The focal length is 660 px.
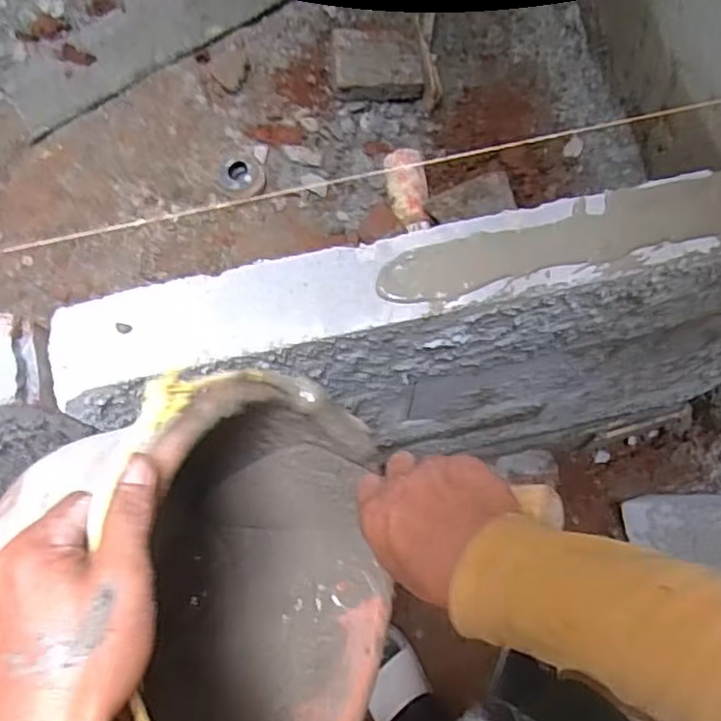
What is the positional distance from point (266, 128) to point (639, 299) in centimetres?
105.2

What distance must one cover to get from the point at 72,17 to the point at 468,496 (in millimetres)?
1633

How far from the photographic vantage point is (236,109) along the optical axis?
1.443 metres

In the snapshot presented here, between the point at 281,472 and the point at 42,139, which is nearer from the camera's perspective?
the point at 281,472

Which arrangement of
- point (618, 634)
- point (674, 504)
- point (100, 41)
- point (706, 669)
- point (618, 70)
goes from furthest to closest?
point (100, 41)
point (618, 70)
point (674, 504)
point (618, 634)
point (706, 669)

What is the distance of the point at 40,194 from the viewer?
4.626ft

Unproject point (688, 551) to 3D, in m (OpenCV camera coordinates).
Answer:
(0.523, 0.304, 1.050)

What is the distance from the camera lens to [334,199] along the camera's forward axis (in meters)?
1.429

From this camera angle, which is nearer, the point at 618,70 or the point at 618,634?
the point at 618,634

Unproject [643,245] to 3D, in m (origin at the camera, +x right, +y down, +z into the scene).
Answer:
(0.223, -0.090, 0.520)

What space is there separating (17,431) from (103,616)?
35.6 centimetres

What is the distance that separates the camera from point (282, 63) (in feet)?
4.877

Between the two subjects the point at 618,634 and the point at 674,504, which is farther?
the point at 674,504

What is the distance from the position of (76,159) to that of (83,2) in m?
0.435

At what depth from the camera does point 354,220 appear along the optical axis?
144.8cm

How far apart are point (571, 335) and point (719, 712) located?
17.01 inches

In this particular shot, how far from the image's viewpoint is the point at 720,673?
0.248 meters

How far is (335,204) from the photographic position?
1432 mm

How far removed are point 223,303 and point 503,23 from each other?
1315 mm

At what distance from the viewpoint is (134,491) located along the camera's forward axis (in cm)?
29.5

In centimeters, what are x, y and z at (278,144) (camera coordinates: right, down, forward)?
(-17.4, -46.1, 140.4)

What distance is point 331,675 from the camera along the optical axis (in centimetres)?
51.0

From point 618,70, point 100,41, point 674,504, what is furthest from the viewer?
point 100,41
